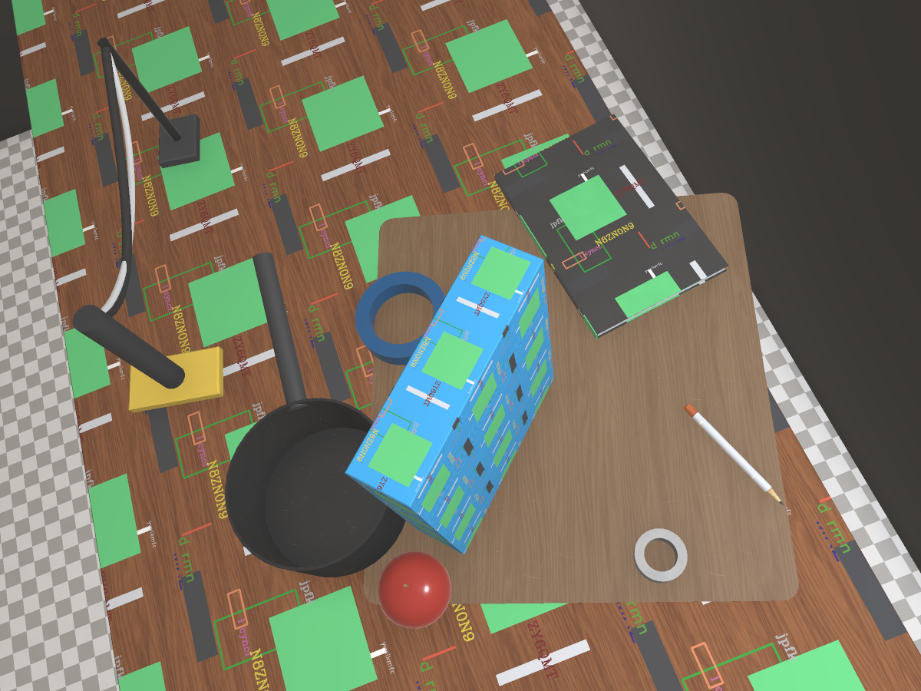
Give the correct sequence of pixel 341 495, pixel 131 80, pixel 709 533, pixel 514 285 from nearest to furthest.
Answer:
pixel 514 285, pixel 709 533, pixel 341 495, pixel 131 80

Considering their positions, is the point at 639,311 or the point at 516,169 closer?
the point at 639,311

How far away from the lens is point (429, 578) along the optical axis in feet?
2.379

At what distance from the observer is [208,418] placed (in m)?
0.889

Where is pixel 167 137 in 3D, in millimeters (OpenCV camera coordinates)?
(-400, -283, 1039)

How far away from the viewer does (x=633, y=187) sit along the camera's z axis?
90.8 cm

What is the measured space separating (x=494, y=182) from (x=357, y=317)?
0.812 ft

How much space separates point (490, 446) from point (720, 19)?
0.904 m

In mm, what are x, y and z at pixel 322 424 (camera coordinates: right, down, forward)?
(-153, 88, 844)

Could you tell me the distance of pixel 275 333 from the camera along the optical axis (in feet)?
2.607

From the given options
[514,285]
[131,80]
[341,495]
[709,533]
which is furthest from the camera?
[131,80]

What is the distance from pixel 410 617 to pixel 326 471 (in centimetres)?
19.7

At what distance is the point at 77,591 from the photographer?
4.858 feet

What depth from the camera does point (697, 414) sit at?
2.628 ft

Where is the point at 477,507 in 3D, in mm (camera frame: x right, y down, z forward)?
(17, 160, 752)

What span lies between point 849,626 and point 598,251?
1.501ft

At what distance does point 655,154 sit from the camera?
1663 millimetres

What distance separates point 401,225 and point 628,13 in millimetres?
935

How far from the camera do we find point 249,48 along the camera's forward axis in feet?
3.607

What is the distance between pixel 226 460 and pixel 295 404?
150mm

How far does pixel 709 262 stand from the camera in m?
0.858

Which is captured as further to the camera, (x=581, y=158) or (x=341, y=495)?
(x=581, y=158)

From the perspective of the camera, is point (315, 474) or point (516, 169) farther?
point (516, 169)
